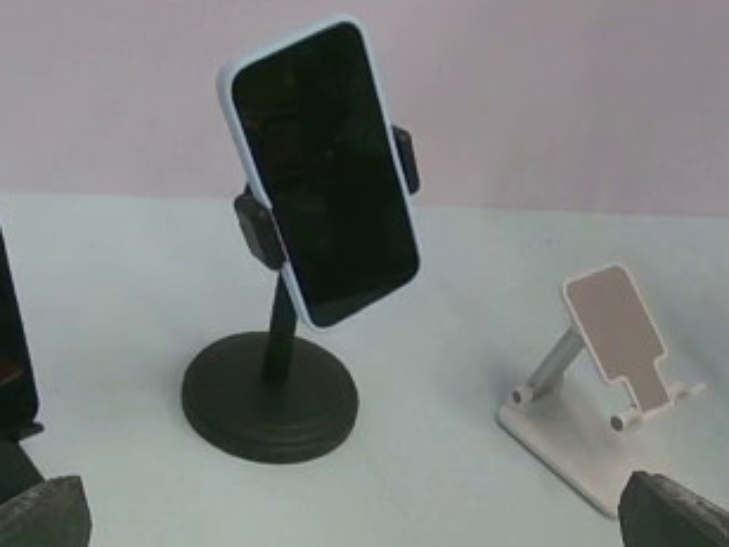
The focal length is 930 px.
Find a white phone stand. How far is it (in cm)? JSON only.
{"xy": [588, 446], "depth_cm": 61.9}
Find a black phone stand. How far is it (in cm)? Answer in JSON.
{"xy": [268, 396], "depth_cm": 57.8}
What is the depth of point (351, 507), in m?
0.538
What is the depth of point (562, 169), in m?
0.848
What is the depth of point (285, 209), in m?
0.442
